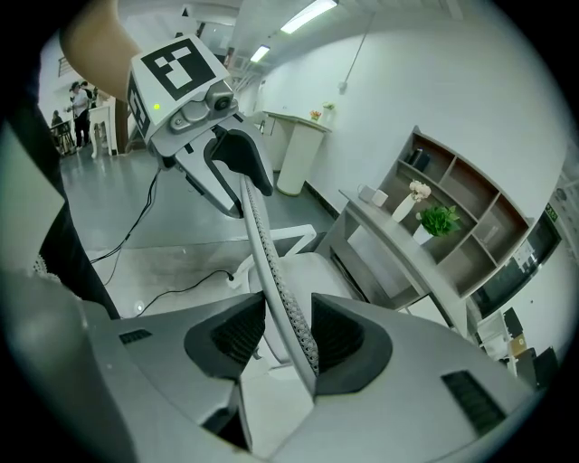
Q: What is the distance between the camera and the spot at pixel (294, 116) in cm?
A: around 100.2 centimeters
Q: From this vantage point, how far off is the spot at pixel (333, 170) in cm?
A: around 135.1 centimeters
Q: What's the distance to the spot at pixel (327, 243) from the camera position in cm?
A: around 105.2 centimeters
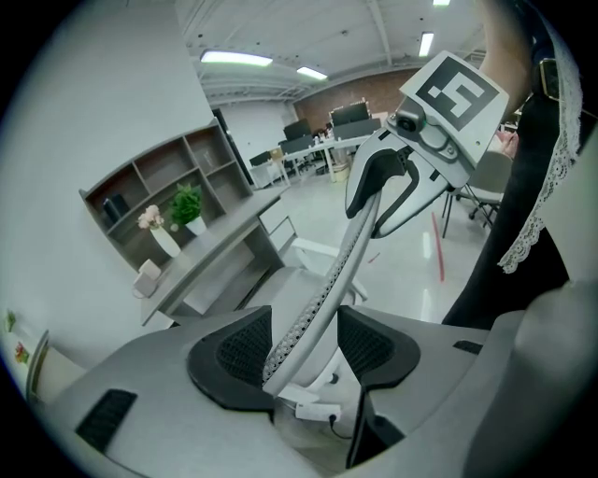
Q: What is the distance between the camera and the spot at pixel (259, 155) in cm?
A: around 318.7 centimeters
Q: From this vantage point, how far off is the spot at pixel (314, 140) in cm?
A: around 240.1 centimeters
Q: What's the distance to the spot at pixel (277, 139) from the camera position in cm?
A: around 415.8 centimeters
